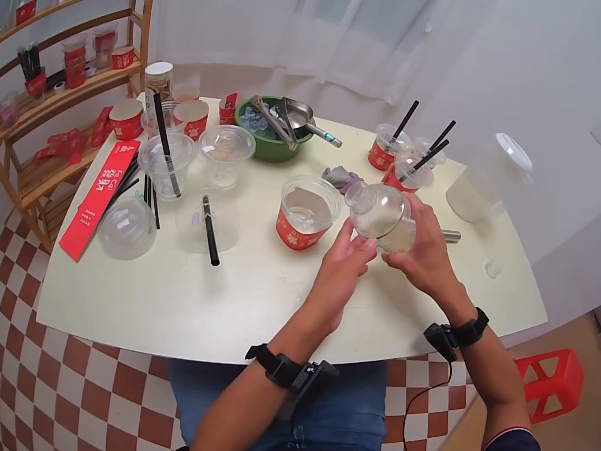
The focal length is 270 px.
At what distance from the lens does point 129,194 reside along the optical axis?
41.2 cm

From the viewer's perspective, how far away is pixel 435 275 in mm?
351

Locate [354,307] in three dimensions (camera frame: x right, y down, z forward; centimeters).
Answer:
(8.4, 13.1, 41.4)

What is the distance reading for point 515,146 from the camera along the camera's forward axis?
49.3cm

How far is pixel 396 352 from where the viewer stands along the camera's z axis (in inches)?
15.55

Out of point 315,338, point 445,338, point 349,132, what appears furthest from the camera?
point 349,132

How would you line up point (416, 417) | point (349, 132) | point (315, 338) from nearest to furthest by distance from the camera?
point (315, 338), point (349, 132), point (416, 417)

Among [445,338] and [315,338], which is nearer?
[315,338]

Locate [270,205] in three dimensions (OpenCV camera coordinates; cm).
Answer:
(-5.3, -3.6, 48.6)

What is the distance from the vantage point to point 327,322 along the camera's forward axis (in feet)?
0.98

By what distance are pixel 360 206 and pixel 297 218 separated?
144 millimetres

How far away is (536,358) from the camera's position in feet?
3.47

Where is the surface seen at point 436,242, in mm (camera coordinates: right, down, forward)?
(193, 24, 352)

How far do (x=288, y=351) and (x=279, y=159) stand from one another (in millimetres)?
393

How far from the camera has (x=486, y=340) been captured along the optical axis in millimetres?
311

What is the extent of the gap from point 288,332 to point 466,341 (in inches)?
10.43

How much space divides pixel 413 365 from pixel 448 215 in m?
0.89

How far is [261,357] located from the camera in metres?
0.30

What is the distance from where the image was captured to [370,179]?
0.60 meters

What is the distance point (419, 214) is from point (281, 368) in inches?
10.87

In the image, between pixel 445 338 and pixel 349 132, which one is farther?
pixel 349 132

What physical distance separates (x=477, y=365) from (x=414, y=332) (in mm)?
135

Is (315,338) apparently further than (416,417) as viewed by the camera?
No
